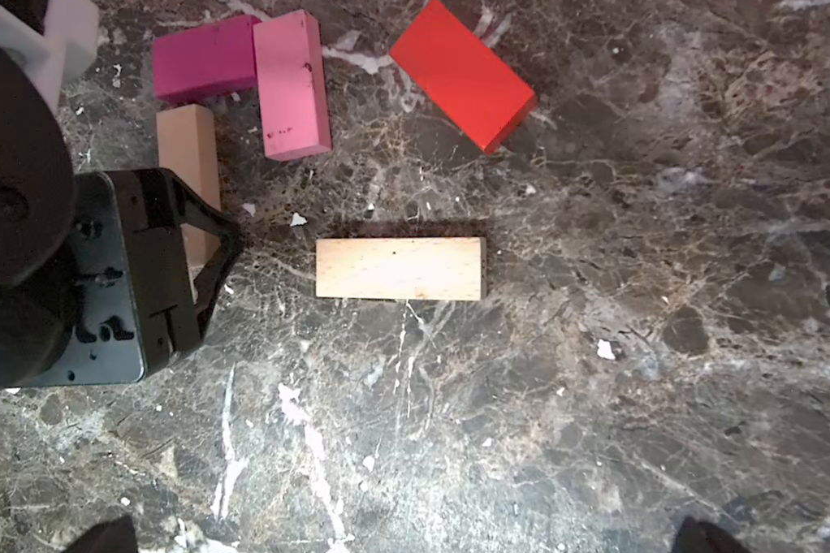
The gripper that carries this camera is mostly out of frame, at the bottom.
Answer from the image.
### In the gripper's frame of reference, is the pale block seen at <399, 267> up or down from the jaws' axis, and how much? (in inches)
Move 1.1 inches down.

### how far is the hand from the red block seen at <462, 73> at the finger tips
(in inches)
7.0 inches away.

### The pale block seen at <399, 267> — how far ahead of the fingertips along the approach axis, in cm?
Approximately 14.3 centimetres.

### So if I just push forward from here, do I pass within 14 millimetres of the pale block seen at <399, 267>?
no

